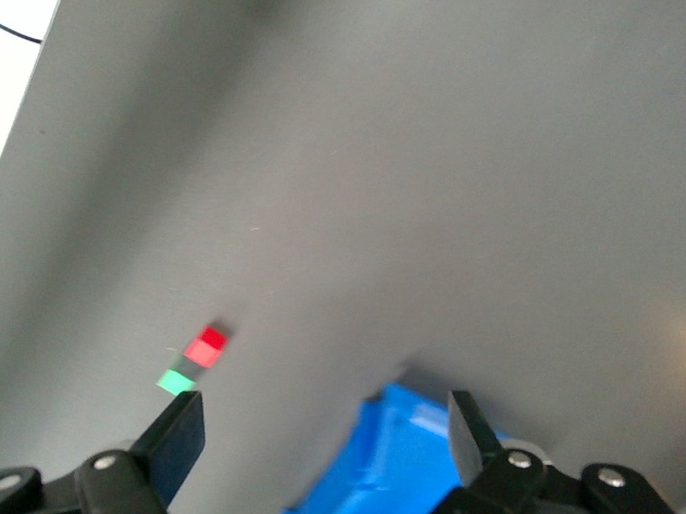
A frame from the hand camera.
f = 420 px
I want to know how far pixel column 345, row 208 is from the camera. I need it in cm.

I'd say 53.5 cm.

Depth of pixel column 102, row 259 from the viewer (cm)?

55.6 cm or so.

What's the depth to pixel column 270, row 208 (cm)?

Close to 53.4 cm.

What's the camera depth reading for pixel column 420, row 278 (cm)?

About 57.1 cm.

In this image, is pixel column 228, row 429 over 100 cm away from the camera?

no

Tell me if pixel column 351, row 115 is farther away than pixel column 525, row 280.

no

